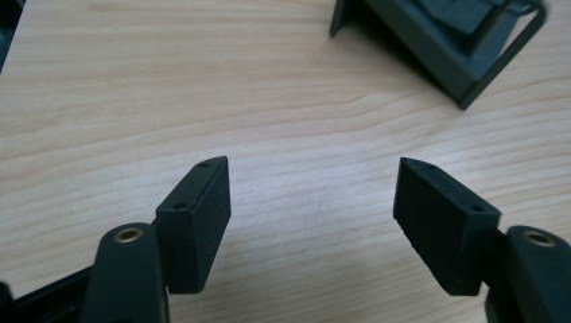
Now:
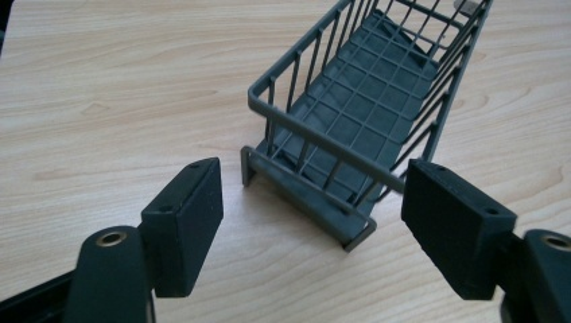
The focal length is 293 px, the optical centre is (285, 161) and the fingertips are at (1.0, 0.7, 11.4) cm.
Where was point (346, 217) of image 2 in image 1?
[467, 59]
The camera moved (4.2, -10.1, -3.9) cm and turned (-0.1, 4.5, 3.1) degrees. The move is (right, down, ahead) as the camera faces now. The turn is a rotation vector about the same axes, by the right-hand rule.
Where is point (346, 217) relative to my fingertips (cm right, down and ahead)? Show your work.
Match in image 1: (467, 59)
Lens distortion: small
Without the rotation = (467, 59) rotated by (0.1, -4.5, -3.1) degrees = (431, 54)
Parallax in y = 54 - 217 = -163 px
Pixels from centre = 54 - 161 = -107 px
Depth = (focal length × move down - pixels from centre × move ahead) / parallax = (293 × (-10.1) - (-107) × (-3.9)) / (-163) = (-2959.3 - 417.3) / (-163) = -3376.6 / (-163) = 20.7 cm
Right of the camera = (x - centre x) × depth / focal length = (346 - 285) × 20.7 / 293 = 4.3 cm
Down from the camera = (y - centre y) × depth / focal length = (217 - 161) × 20.7 / 293 = 4.0 cm
Offset = (right, down, depth) - fingertips = (4.3, 4.0, 20.7) - (1.0, 0.7, 11.4) = (3.3, 3.3, 9.3) cm
Between the fingers? no
